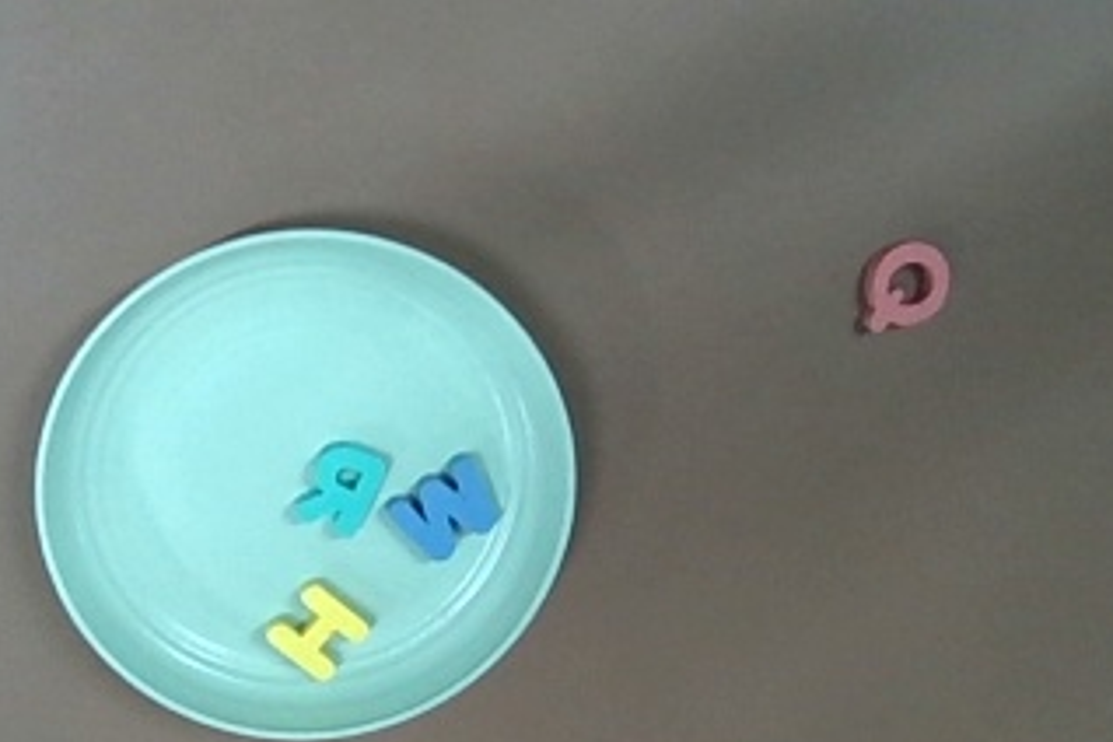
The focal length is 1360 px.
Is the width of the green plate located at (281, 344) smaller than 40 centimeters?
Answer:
Yes
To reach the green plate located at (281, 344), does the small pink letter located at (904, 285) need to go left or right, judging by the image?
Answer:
Left
